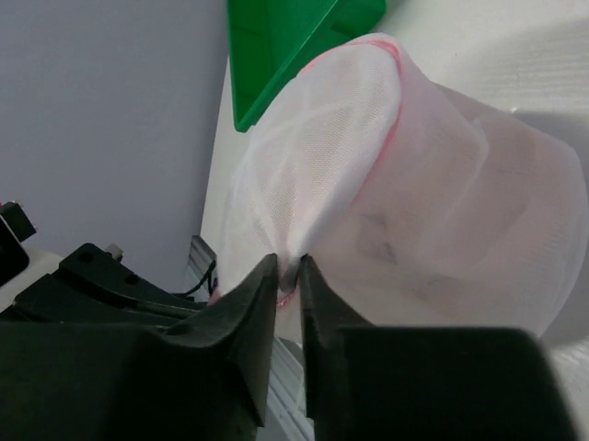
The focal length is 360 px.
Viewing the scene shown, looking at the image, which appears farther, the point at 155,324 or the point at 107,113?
the point at 107,113

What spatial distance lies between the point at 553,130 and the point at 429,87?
5.00 inches

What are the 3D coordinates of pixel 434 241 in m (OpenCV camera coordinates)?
(0.056, 0.009, 0.151)

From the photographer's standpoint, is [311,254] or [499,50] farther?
[499,50]

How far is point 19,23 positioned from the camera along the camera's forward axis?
0.585 metres

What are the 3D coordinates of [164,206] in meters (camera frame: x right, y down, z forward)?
(-0.293, -0.026, 0.769)

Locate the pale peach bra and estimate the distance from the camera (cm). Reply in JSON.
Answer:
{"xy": [478, 210], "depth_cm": 16.0}

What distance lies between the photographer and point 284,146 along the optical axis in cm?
15.5

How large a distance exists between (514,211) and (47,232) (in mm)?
765

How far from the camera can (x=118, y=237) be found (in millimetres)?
737

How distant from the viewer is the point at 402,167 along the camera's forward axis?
0.137 metres

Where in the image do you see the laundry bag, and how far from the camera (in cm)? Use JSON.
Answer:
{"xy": [322, 155], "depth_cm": 13.8}

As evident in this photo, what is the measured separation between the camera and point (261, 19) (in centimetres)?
56.6

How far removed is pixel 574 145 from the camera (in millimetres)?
204

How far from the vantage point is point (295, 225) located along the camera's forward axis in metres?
0.138

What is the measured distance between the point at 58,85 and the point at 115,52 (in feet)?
0.378

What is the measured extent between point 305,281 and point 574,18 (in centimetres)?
23.0

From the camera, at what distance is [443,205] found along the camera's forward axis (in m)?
0.149

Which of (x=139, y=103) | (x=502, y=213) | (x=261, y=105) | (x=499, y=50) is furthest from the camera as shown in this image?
(x=139, y=103)
